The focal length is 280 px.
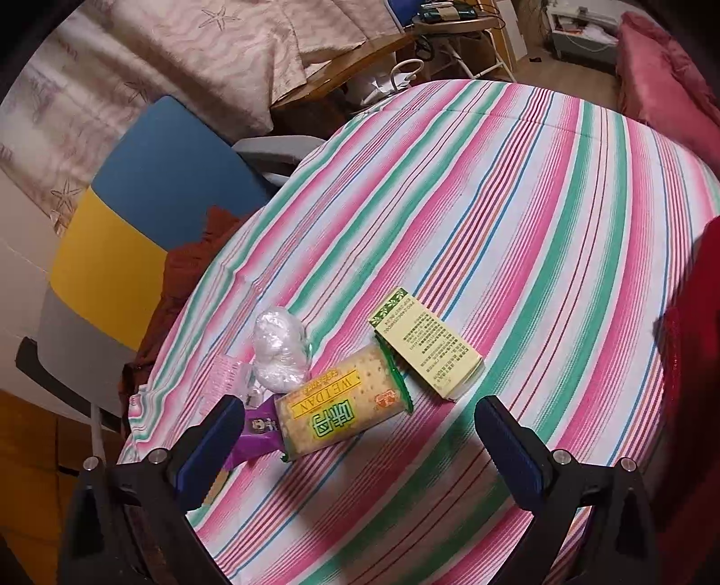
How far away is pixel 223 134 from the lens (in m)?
0.704

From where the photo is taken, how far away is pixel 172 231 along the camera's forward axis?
69.1 centimetres

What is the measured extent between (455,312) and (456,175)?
5.86 inches

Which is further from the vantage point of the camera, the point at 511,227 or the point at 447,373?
the point at 511,227

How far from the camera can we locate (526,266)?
0.172 metres

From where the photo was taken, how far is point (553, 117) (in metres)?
0.205

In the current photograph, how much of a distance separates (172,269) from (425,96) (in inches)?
19.47

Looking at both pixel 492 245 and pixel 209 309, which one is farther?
pixel 209 309

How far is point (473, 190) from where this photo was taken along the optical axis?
22.1 centimetres

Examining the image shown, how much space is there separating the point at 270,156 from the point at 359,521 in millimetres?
679

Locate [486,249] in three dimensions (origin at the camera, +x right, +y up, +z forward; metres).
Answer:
(0.099, 0.051, 0.193)

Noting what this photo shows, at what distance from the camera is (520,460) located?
0.066 m

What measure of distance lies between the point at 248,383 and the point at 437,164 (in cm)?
29.1

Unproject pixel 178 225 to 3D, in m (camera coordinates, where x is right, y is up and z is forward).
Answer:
(-0.559, 0.276, 0.695)

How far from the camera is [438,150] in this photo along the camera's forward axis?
0.265 metres

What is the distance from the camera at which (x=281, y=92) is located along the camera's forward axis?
24.81 inches

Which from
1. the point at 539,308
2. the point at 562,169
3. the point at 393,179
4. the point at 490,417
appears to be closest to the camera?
the point at 490,417

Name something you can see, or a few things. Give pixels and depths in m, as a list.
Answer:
- green box [425, 349]: 0.153 m
- cracker packet [342, 405]: 0.178 m
